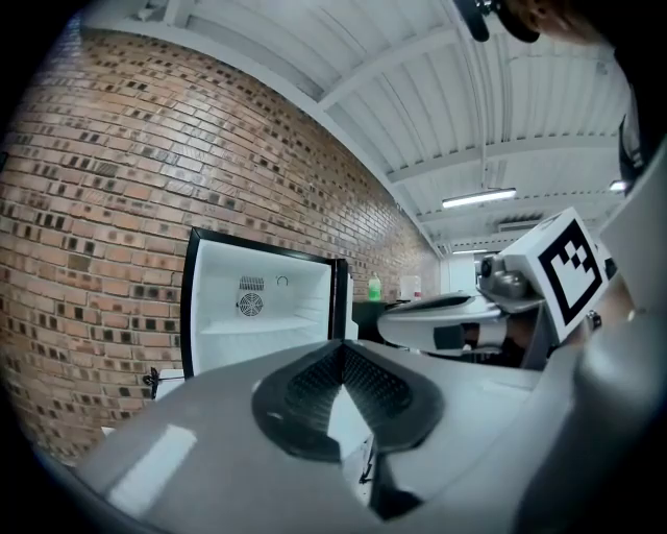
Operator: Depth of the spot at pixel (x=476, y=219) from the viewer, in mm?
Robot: Around 2961 mm.
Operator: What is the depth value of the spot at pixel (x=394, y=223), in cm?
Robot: Approximately 206.6 cm.
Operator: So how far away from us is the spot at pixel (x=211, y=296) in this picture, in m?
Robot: It's roughly 0.418 m from the lens.
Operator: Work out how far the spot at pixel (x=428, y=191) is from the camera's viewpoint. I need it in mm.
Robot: The depth is 2496 mm.
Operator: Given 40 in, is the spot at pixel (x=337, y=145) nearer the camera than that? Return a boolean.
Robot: False
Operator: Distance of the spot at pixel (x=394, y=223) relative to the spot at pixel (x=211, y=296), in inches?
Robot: Close to 84.1 in.
